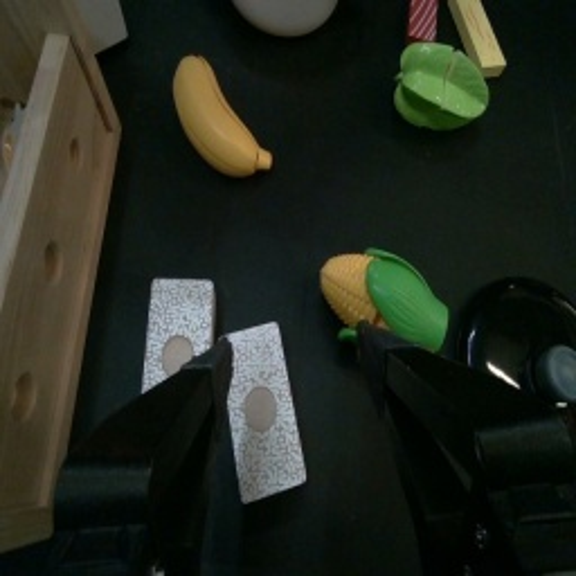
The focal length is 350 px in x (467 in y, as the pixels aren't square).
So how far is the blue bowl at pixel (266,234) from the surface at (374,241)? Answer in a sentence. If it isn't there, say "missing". missing
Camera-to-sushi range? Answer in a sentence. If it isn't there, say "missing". missing
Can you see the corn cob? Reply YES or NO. YES
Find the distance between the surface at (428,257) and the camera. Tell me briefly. 24.6 cm.
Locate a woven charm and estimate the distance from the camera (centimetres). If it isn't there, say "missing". missing
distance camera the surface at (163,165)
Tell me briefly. About 24.7 cm from the camera.
